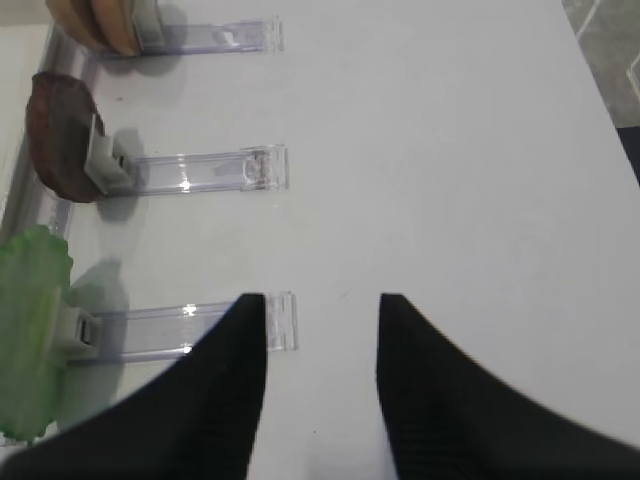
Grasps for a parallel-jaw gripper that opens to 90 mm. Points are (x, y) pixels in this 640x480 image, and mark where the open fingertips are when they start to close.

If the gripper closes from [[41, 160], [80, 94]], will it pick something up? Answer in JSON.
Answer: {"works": false, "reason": "too_narrow"}

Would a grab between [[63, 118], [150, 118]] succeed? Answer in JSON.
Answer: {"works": false, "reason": "finger_hits_object"}

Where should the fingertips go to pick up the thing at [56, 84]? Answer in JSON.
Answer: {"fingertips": [[10, 133], [114, 116]]}

